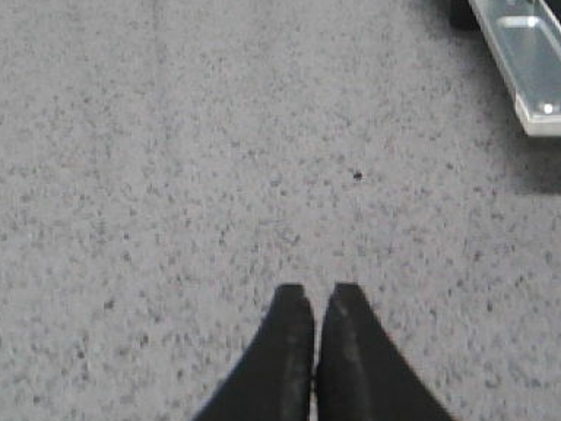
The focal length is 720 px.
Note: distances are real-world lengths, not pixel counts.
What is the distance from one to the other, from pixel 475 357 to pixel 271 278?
6.6 cm

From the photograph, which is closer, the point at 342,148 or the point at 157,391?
the point at 157,391

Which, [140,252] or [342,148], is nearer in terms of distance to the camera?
[140,252]

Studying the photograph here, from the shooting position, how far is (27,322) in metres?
0.219

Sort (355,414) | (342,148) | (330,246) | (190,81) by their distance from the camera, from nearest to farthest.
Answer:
(355,414) → (330,246) → (342,148) → (190,81)

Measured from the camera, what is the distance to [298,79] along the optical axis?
346mm

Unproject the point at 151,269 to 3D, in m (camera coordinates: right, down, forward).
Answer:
(-0.041, 0.018, 0.235)

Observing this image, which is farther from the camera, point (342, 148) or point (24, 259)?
point (342, 148)

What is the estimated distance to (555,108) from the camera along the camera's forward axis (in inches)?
9.24

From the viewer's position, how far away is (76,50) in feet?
1.278

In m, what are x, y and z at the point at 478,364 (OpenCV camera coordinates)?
(0.053, 0.041, 0.195)

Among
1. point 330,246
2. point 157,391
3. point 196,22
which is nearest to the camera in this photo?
point 157,391

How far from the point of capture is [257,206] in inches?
10.21

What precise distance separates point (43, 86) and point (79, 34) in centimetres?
6.8

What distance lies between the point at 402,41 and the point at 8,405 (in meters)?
0.267

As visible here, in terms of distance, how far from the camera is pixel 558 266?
22.4 cm

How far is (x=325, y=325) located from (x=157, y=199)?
177 mm

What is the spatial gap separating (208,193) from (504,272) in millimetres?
109

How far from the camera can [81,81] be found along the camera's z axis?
1.165 ft

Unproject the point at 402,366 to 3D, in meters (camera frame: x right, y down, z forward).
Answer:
(0.015, 0.018, 0.088)

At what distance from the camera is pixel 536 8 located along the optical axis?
0.306 meters

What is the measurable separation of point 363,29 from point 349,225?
18.4 centimetres

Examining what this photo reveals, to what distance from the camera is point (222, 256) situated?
0.780ft
